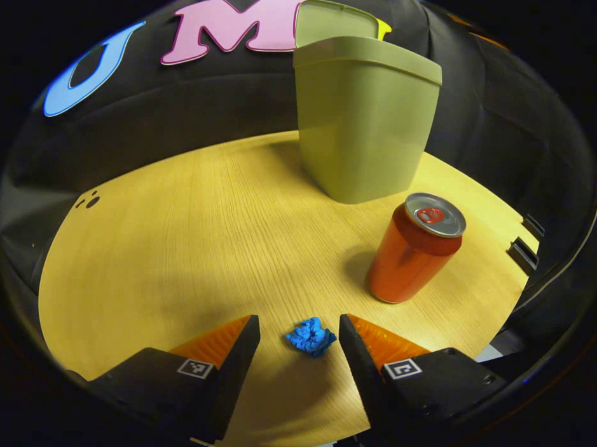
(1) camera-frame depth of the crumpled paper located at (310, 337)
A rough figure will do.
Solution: approx. 149 millimetres
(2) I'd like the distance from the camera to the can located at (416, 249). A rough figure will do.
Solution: approx. 127 millimetres
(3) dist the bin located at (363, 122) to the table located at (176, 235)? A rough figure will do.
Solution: approx. 300 millimetres
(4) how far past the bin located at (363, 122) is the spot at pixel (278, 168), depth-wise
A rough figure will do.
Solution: approx. 191 millimetres
